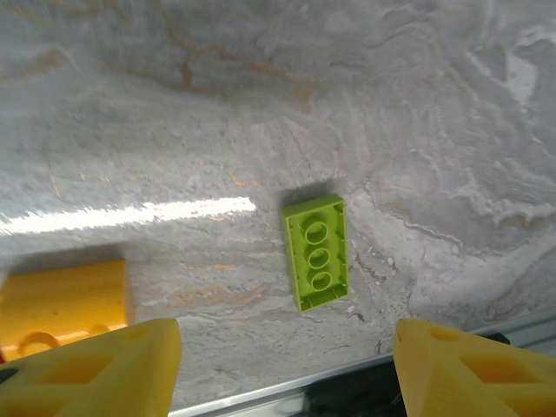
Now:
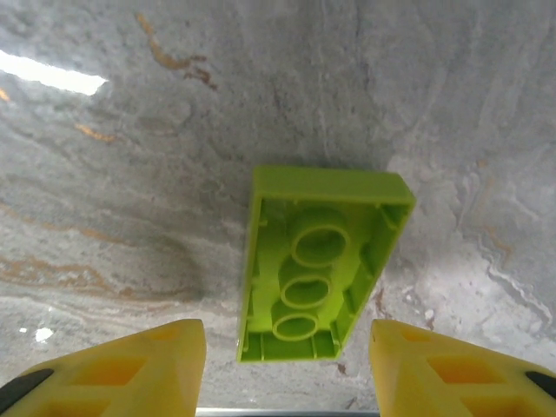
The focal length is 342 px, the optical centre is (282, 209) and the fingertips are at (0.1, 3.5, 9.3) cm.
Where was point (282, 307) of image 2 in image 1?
[311, 270]
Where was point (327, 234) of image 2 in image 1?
[317, 226]
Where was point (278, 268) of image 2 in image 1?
[303, 251]
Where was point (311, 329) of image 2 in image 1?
[329, 280]
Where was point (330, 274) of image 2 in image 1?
[326, 245]
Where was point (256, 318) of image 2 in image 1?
[302, 286]
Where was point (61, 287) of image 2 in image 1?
[204, 302]
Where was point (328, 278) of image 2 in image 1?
[326, 248]
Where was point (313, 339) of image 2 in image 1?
[333, 289]
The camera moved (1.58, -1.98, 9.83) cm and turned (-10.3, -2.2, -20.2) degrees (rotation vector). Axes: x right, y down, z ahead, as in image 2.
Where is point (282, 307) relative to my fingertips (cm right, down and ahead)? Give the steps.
In image 1: (311, 270)
Lens distortion: small
With the camera's turn undone = (311, 270) rotated by (10.3, 2.2, 20.2) degrees = (311, 218)
Shift in y = 218 - 307 = -89 px
Pixels from centre = 218 - 209 = 9 px
Depth = (focal length · move down - pixels from centre · move ahead) / shift = (342 · (-1.98) - 9 · 9.83) / (-89) = (-677.16 - 88.47) / (-89) = -765.63 / (-89) = 8.6 cm
Right of the camera = (x - centre x) · depth / focal length = (282 - 282) · 8.6 / 342 = 0.0 cm
Down from the camera = (y - centre y) · depth / focal length = (307 - 209) · 8.6 / 342 = 2.5 cm
Offset = (right, down, depth) - fingertips = (0.0, 2.5, 8.6) - (0.1, 3.5, 9.3) = (-0.1, -1.0, -0.7) cm
Between the fingers? maybe
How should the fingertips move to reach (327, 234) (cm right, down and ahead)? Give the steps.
In image 1: (317, 226)
Lens distortion: small
With the camera's turn undone = (317, 226) rotated by (10.3, 2.2, 20.2) degrees = (333, 179)
Shift in y = 179 - 234 = -55 px
Pixels from centre = 179 - 209 = -30 px
Depth = (focal length · move down - pixels from centre · move ahead) / shift = (342 · (-1.98) - (-30) · 9.83) / (-55) = (-677.16 - (-294.9)) / (-55) = -382.26 / (-55) = 7.0 cm
Right of the camera = (x - centre x) · depth / focal length = (327 - 282) · 7.0 / 342 = 0.9 cm
Down from the camera = (y - centre y) · depth / focal length = (234 - 209) · 7.0 / 342 = 0.5 cm
Offset = (right, down, depth) - fingertips = (0.9, 0.5, 7.0) - (0.1, 3.5, 9.3) = (0.8, -3.0, -2.3) cm
Between the fingers? no
